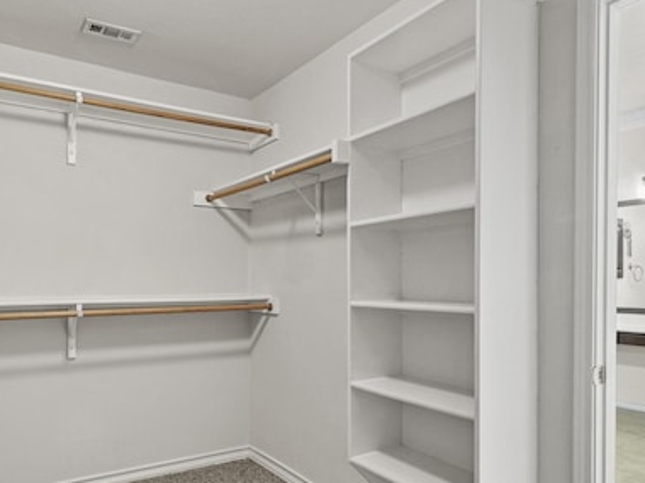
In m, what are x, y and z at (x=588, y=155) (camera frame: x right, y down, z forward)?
(0.82, -0.26, 1.72)

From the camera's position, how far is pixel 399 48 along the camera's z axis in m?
2.13

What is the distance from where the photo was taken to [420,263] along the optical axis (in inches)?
89.0

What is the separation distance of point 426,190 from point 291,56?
129 cm

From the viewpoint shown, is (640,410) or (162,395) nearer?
(162,395)

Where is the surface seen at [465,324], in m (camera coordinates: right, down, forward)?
(0.56, 0.33, 2.07)

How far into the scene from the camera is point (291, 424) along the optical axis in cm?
309

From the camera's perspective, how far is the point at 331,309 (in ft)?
9.23

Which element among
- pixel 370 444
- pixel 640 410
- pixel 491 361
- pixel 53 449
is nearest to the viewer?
pixel 491 361

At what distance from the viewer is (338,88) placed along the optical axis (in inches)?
112

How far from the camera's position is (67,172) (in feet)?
9.76

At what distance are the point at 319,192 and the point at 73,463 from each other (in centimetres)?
207

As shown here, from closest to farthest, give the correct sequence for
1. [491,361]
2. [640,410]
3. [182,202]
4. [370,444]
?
[491,361] < [370,444] < [182,202] < [640,410]

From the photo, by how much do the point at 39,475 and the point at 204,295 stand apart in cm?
134

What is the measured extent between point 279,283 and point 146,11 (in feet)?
5.32

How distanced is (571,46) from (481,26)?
34 cm

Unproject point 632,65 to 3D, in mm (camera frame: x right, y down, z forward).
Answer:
(2040, -1151, 3720)

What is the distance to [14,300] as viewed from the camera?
252cm

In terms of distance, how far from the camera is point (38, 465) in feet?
9.09

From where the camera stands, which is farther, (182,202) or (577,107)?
(182,202)

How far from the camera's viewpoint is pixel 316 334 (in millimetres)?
2919

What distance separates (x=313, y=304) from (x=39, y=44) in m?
2.00

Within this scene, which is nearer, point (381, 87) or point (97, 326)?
point (381, 87)
